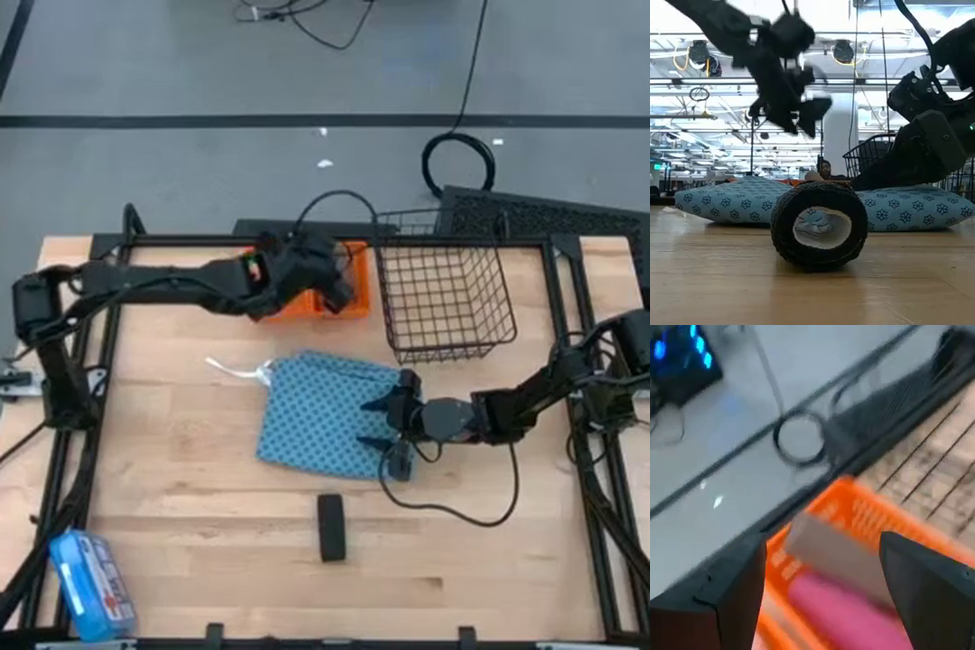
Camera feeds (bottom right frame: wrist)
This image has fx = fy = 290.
forward gripper travel left to the pink tube at column 844, row 609 (mm)	68
lateral correction for the pink tube at column 844, row 609	right
Image-frame vertical shift to point the jaws at the pink tube at column 844, row 609	down
